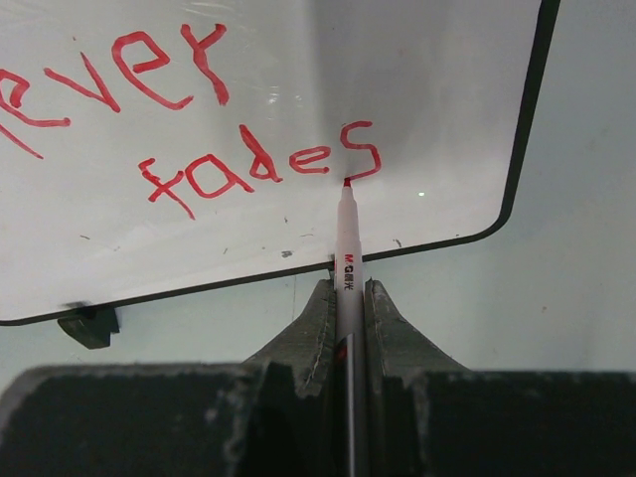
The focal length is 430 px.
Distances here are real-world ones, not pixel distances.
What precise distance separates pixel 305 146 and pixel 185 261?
0.312 ft

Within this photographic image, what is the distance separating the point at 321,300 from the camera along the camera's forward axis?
0.393 feet

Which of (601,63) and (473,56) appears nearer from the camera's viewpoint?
(473,56)

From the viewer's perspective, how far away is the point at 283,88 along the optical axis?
0.480 ft

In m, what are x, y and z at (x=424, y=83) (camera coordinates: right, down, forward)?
(0.037, -0.054, 0.146)

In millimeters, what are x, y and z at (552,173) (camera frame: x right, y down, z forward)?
(134, -37, 233)

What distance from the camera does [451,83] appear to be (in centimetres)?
14.7

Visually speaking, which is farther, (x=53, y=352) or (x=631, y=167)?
(x=53, y=352)

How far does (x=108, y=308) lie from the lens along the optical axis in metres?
0.253

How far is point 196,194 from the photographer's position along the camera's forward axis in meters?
0.184

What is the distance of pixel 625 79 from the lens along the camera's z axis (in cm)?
22.2

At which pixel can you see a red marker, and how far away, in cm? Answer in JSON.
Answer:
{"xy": [349, 252], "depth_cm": 14.7}

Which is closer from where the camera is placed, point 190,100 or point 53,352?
point 190,100

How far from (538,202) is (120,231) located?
0.719 feet

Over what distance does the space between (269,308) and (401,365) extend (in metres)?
0.195

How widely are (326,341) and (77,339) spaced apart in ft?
0.715

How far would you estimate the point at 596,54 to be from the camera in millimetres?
223

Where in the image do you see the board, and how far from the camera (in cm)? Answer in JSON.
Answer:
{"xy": [427, 89], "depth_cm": 14.8}

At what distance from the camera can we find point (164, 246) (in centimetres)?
21.2
